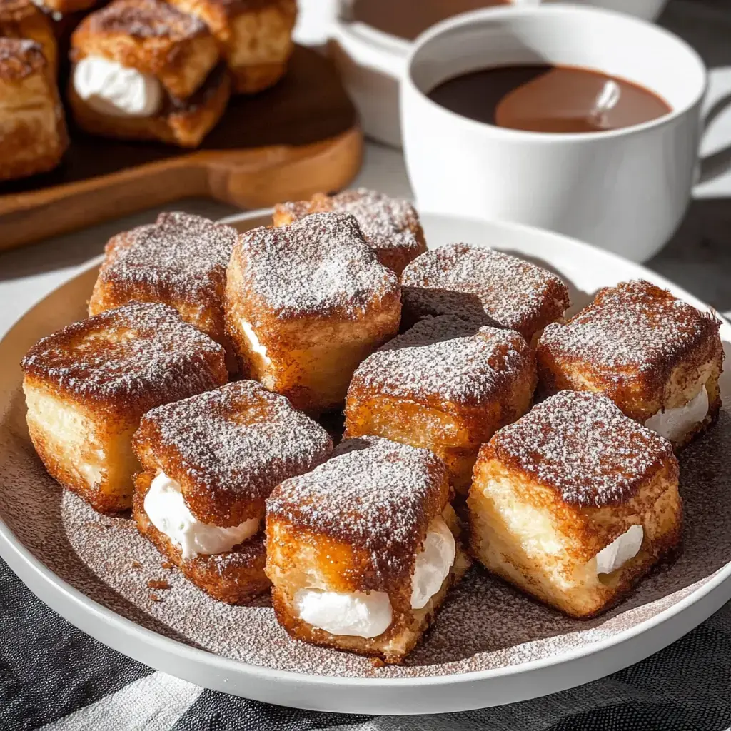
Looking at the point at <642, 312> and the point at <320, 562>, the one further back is the point at <642, 312>.
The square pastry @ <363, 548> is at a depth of 35.9cm.
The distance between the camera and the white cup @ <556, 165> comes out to 51.5cm.
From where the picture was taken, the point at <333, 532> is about 36.1cm away.
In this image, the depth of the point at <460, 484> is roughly 41.1cm.
